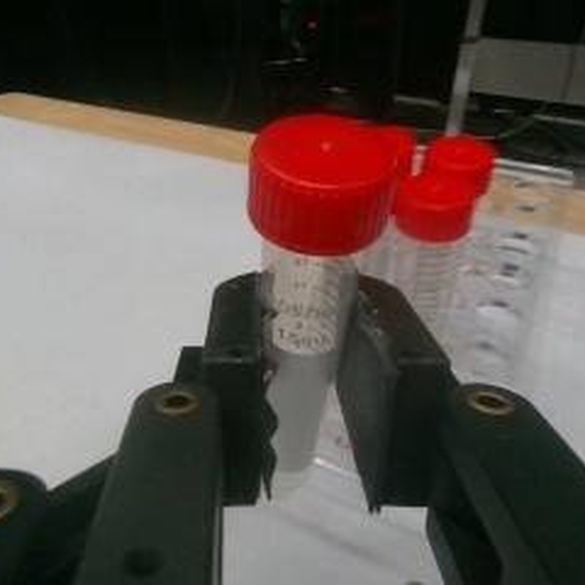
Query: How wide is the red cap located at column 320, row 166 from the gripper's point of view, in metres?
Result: 0.016m
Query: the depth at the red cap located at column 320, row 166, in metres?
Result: 0.059m
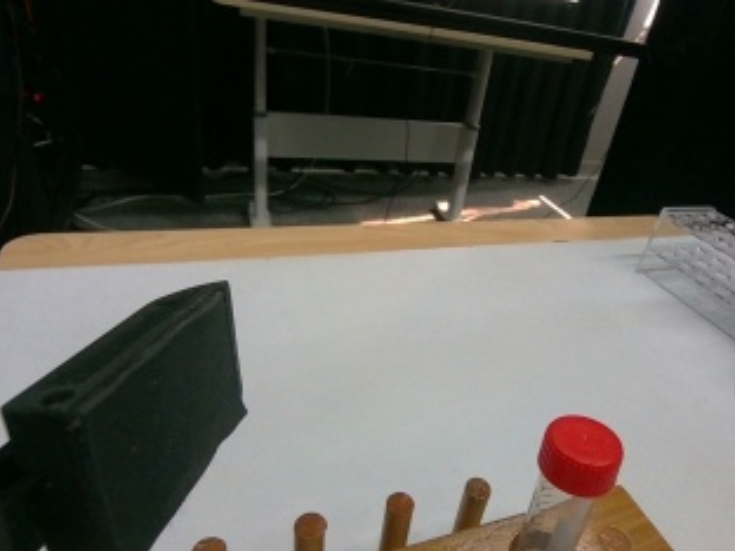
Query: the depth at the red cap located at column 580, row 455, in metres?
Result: 0.131m
